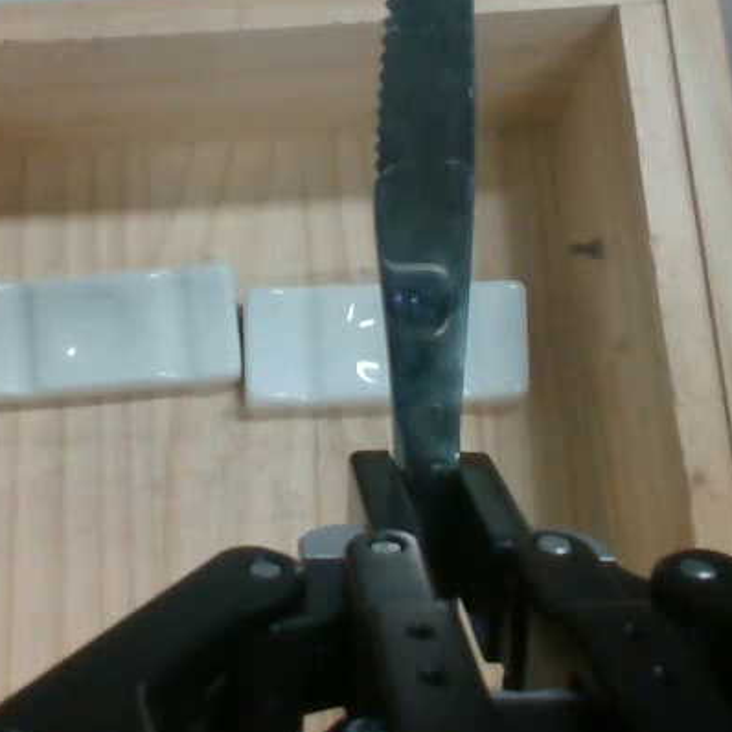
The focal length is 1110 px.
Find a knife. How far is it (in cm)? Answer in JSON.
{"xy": [423, 170], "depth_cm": 16.3}
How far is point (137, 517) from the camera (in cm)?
42.2
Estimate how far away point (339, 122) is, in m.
0.443
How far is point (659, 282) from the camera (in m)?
0.349
